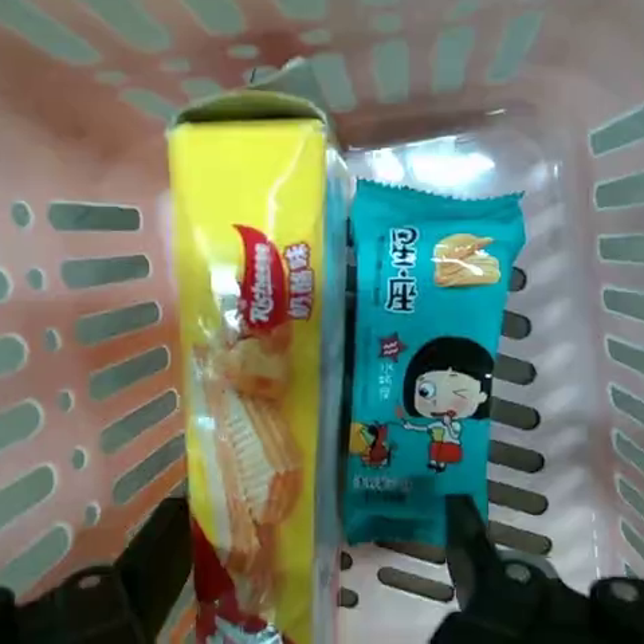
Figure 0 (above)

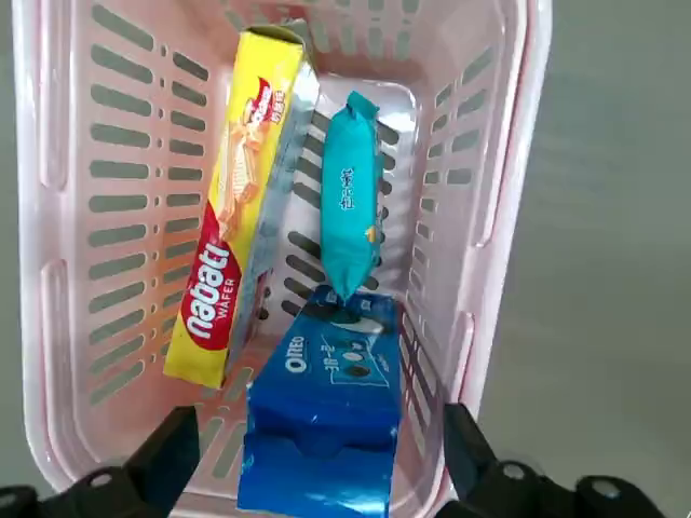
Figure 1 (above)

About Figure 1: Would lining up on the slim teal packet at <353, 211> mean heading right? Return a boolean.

True

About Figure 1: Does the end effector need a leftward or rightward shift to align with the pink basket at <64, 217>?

The pink basket at <64, 217>? left.

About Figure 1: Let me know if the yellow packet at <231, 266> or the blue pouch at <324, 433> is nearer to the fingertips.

It's the blue pouch that's closer.

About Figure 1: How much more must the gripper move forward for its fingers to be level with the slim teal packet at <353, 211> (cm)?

Roughly 12.1 cm.

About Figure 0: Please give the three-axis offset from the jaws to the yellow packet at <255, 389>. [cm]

1.1 cm to the left, 4.6 cm up and 4.3 cm back to reach the yellow packet at <255, 389>.

